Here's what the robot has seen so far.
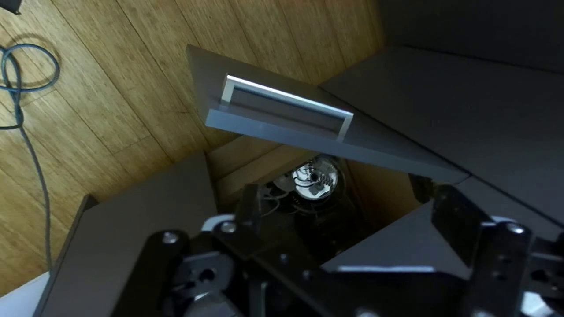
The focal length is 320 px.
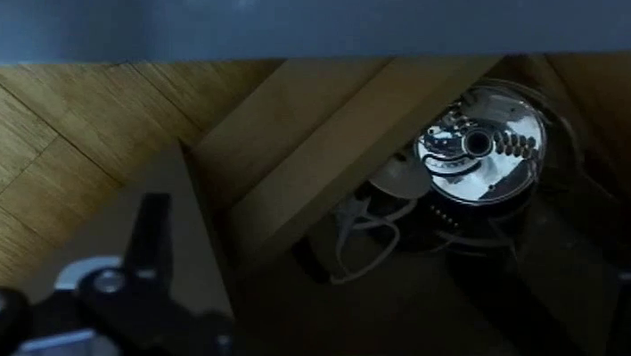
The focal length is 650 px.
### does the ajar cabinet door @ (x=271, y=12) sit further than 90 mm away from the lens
yes

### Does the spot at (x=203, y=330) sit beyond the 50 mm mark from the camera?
yes

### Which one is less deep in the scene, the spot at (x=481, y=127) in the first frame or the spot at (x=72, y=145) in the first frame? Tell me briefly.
Should be the spot at (x=481, y=127) in the first frame.

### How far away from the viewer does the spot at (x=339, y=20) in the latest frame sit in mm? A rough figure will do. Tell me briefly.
Estimated at 141 mm.

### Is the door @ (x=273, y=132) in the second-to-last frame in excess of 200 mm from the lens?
yes

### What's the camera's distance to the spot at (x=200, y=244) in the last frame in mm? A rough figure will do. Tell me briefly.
585 mm.

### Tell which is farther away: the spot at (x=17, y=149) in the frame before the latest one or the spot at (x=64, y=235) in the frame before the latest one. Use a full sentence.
That would be the spot at (x=64, y=235) in the frame before the latest one.

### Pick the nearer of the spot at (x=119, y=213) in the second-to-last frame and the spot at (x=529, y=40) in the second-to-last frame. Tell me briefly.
The spot at (x=529, y=40) in the second-to-last frame sits closer.

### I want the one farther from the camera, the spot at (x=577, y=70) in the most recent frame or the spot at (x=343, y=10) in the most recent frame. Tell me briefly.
The spot at (x=577, y=70) in the most recent frame.

